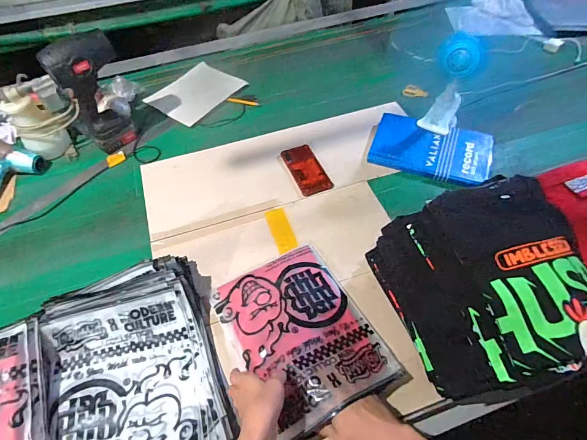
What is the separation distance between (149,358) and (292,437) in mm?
282

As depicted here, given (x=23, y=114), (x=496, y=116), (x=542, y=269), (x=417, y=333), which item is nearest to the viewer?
(x=542, y=269)

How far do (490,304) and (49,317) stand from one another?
0.72m

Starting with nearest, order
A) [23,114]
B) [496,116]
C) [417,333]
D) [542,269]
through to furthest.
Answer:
[542,269] → [417,333] → [23,114] → [496,116]

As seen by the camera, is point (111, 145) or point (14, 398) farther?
point (111, 145)

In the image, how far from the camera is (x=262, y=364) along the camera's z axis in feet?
2.01

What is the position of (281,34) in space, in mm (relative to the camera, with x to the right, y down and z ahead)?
(-54, -776, 1478)

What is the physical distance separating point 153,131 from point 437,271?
81.9cm

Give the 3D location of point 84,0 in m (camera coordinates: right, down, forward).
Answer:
(-0.962, -1.013, 1.572)

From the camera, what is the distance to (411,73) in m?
1.08

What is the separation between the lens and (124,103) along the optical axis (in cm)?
98.7

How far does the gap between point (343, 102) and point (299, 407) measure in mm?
842

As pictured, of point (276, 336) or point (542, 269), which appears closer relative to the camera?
point (542, 269)

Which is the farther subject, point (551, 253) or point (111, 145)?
point (111, 145)

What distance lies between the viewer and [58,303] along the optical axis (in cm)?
62.5

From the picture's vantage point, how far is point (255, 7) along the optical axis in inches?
69.25

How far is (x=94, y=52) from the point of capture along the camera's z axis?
797mm

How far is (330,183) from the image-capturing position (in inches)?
34.65

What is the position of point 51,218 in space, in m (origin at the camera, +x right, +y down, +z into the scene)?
(-0.586, -0.004, 0.821)

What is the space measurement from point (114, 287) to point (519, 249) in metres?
0.67

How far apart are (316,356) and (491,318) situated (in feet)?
0.89

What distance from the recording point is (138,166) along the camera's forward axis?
928 millimetres

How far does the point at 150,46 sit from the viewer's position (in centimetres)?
174.2
